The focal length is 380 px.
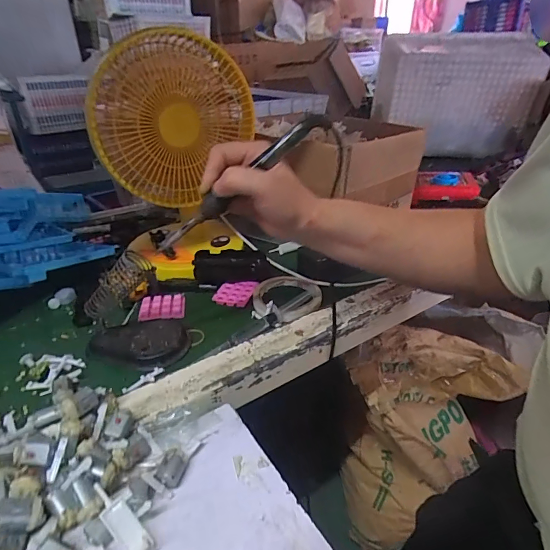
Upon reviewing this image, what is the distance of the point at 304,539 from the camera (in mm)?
277

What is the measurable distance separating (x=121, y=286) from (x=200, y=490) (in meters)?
0.30

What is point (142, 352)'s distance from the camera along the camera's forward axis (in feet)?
1.40

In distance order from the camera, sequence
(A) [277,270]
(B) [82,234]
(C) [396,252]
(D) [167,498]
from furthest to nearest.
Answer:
1. (B) [82,234]
2. (A) [277,270]
3. (C) [396,252]
4. (D) [167,498]

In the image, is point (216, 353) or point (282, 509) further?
point (216, 353)

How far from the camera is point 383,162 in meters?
0.61

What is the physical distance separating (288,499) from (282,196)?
0.25 meters

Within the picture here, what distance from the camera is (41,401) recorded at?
38.8 cm

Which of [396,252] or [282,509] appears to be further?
[396,252]

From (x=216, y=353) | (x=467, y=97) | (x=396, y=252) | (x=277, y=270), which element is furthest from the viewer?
(x=467, y=97)

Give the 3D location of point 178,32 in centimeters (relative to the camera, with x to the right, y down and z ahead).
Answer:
(-11.6, -29.2, 45.9)

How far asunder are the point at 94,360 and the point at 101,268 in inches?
7.20

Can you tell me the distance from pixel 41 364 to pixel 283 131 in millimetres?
612

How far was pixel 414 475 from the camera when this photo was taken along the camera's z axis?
2.869 ft

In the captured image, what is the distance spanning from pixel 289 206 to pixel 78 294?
0.37m

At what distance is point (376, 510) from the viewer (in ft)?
2.84

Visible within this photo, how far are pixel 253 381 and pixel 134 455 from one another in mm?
136

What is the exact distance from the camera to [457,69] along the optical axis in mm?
1071

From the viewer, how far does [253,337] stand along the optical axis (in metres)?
0.45

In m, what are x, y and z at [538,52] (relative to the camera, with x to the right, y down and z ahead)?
(0.716, -0.606, 1.048)

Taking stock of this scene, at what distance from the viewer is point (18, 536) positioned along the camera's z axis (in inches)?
10.19

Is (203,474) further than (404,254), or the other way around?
(404,254)

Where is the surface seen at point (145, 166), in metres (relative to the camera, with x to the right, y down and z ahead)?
(-0.170, -0.143, 0.502)
